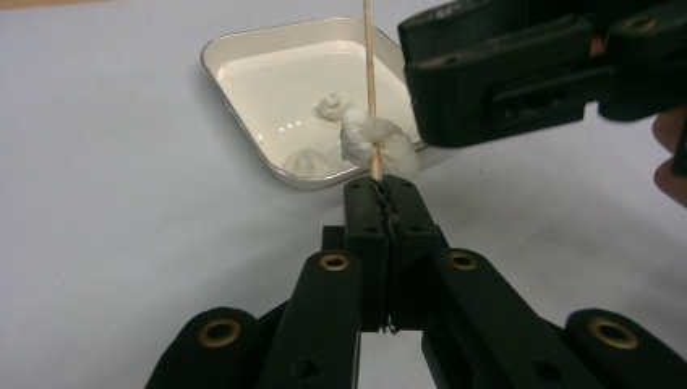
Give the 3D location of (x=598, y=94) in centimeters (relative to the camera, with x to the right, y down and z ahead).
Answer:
(5.9, -2.3, 8.0)

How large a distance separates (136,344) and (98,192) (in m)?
0.089

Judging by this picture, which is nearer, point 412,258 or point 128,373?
point 412,258

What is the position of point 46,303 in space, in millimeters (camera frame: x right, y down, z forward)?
(-130, 47, 152)

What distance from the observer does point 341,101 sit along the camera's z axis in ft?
0.836

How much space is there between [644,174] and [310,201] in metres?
0.261

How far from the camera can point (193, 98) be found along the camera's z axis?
24.3cm

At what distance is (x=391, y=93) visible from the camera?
278mm

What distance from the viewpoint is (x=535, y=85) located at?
0.268 ft

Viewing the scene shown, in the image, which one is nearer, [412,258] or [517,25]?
[412,258]

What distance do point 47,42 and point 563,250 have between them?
38.1 centimetres

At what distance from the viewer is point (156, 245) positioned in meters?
0.176

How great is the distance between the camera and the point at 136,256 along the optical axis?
17.1 centimetres

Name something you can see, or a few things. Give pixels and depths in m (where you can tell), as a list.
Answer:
- thin wooden skewer (368,55)
- tray (245,49): 0.270 m

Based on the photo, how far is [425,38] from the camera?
0.120 metres

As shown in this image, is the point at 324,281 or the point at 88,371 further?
the point at 88,371

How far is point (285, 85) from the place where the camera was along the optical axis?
26.4cm

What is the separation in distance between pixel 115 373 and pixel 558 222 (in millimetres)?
253
